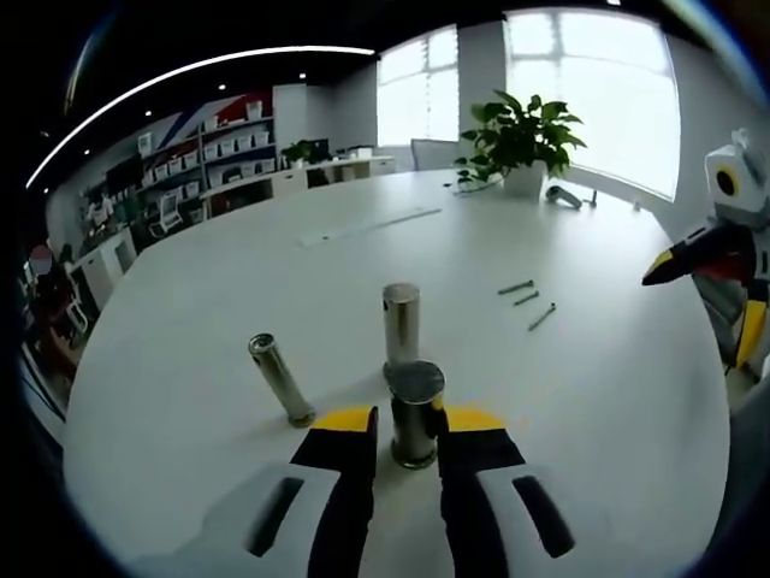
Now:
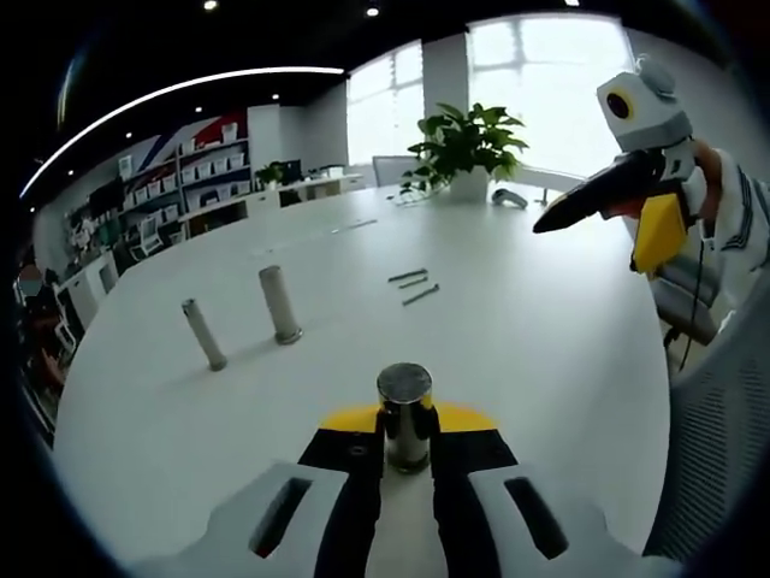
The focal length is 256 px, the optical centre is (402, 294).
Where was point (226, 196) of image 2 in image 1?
[250, 174]
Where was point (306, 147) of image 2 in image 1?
[334, 127]
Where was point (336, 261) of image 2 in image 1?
[418, 261]
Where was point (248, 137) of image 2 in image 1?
[273, 116]
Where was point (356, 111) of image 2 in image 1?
[387, 93]
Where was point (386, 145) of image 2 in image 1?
[418, 128]
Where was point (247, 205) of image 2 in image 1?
[272, 183]
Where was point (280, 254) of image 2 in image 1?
[340, 245]
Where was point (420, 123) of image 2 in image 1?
[474, 110]
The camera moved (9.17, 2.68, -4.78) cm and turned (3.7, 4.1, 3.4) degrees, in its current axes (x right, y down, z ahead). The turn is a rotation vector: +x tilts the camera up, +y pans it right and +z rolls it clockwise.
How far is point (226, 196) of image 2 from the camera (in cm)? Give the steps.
Same point in image 1: (250, 174)
Lens distortion: too large to triangulate
Depth ≈ 368.3 cm
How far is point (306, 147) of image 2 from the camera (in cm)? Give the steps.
Same point in image 1: (334, 127)
Lens distortion: too large to triangulate
Depth ≈ 452.4 cm
